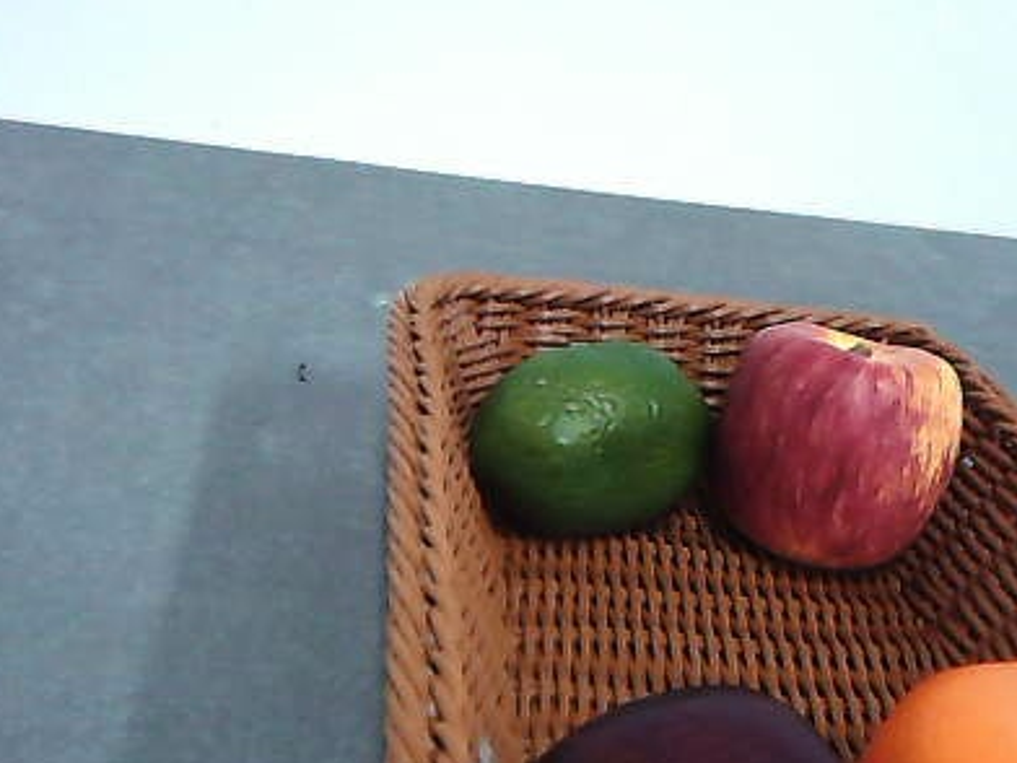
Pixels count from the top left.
In this photo, would you say the basket at (522, 634) is down or up from the green lime-like fruit at (592, 432)?
A) down
B) up
A
With the red-yellow apple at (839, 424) as the reference, is the green lime-like fruit at (592, 432) to its left or right in the image?
A) right
B) left
B
what's the camera-frame offset from the red-yellow apple at (839, 424) to the basket at (522, 634) (left/right, up/down, forward/back)?
A) 8.9 cm left, 5.9 cm up, 0.9 cm back
B) 8.9 cm right, 5.9 cm down, 0.9 cm back
C) 8.9 cm left, 5.9 cm down, 0.9 cm back
D) 8.9 cm right, 5.9 cm up, 0.9 cm back
C
Is the measured width of the green lime-like fruit at (592, 432) below 20 cm?
A) Yes
B) No
A
